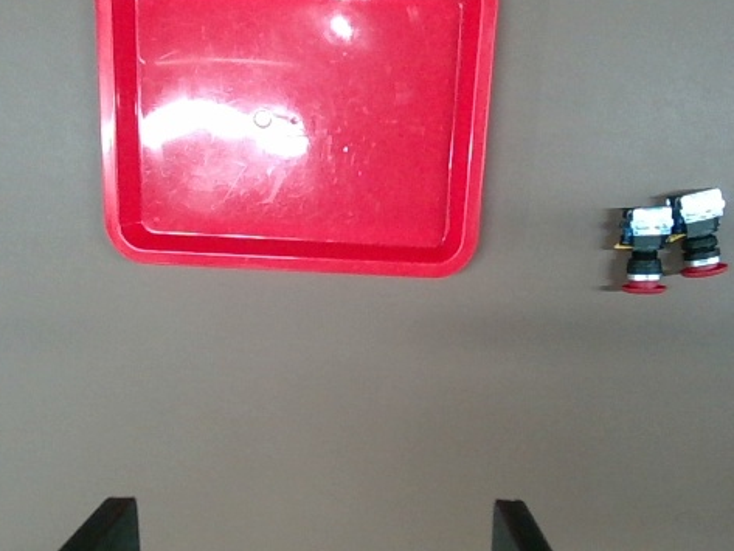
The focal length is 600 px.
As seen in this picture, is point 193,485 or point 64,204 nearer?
point 64,204

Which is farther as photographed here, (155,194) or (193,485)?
(193,485)

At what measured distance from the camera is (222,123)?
550 millimetres

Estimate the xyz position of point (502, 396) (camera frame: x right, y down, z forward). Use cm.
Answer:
(13.4, 12.0, 59.4)

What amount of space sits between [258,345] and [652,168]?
1.322 ft

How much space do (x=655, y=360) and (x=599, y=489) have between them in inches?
5.71

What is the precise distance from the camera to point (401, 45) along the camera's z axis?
1.764 ft

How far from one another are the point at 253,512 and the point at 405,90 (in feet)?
1.468

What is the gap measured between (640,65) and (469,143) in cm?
16.7

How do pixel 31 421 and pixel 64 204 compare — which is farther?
pixel 31 421

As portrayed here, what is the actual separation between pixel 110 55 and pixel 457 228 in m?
0.335

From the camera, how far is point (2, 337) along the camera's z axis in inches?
23.09

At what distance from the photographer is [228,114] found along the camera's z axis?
0.548m

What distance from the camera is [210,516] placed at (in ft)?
2.027

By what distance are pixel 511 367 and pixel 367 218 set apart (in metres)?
0.203

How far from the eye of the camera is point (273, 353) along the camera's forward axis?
0.588 meters

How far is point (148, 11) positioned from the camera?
21.04 inches

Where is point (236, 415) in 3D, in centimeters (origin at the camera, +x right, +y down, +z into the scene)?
(-13.2, 14.1, 59.9)

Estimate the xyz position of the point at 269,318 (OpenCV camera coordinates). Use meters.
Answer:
(-0.095, 0.043, 0.582)

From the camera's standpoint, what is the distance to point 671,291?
575 mm

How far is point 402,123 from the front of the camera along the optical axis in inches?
21.59
